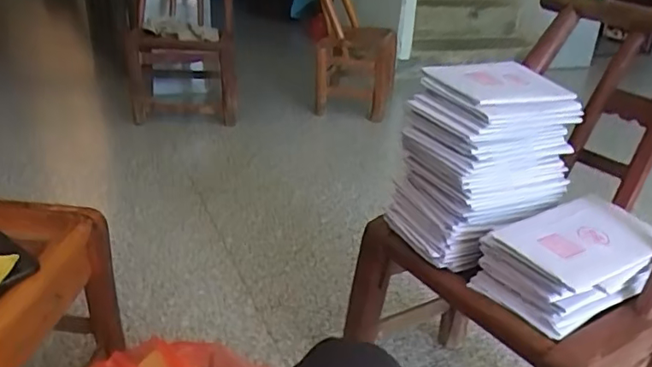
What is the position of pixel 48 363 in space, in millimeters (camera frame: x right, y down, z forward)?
(-486, 314, 959)

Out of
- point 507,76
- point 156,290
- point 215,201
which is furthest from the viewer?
point 215,201

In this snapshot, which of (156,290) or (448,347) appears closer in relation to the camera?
(448,347)

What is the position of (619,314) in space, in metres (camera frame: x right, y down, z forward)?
(0.365, 0.162, 0.678)

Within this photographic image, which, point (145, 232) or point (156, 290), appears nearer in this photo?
point (156, 290)

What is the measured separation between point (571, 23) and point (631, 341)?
0.510 metres

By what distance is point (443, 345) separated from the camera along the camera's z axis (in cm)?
106.4

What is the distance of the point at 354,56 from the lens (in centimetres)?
232.0

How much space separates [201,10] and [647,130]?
5.458 feet

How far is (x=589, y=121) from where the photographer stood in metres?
0.837

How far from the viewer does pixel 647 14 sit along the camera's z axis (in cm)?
75.8

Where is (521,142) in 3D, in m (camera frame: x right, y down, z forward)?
(0.265, -0.055, 0.739)

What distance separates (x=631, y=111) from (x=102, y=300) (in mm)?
857

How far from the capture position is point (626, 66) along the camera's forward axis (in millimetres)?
804

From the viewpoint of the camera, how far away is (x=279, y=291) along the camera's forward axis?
1.183 metres

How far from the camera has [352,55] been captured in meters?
2.339

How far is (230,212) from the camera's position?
1460 millimetres

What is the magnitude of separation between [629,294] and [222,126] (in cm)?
153.8

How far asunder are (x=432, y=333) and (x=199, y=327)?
0.464m

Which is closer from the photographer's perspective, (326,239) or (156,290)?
(156,290)

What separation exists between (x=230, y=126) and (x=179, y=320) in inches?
40.92

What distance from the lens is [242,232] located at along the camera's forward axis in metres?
1.449

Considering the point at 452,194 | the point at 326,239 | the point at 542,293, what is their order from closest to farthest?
the point at 542,293 < the point at 452,194 < the point at 326,239
